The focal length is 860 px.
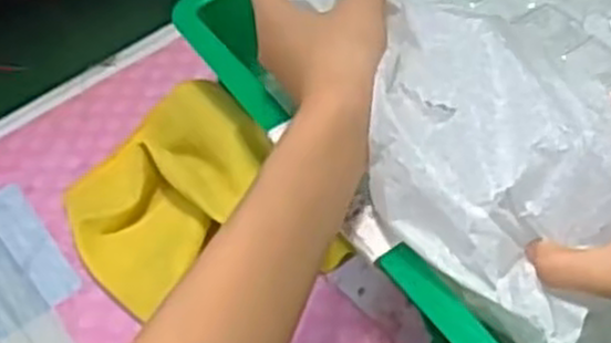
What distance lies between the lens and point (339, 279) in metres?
0.483

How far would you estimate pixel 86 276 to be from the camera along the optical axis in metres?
0.533

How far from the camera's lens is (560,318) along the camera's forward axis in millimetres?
340

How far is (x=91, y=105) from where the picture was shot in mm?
632

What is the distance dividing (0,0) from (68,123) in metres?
0.178

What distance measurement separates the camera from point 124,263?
52.6cm

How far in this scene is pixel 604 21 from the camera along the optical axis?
0.524 metres

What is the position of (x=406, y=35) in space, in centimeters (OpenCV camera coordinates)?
(5.1, -6.7, 42.7)

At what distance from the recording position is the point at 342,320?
0.470 meters

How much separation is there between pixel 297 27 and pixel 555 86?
5.12 inches

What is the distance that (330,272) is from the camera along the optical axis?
19.16 inches

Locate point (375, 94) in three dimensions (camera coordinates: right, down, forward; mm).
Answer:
(33, -35, 390)

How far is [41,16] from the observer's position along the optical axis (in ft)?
2.460

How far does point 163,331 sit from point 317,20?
0.594ft

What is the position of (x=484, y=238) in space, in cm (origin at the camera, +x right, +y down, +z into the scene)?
(7.5, 2.8, 35.1)

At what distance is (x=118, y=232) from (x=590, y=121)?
0.303 meters
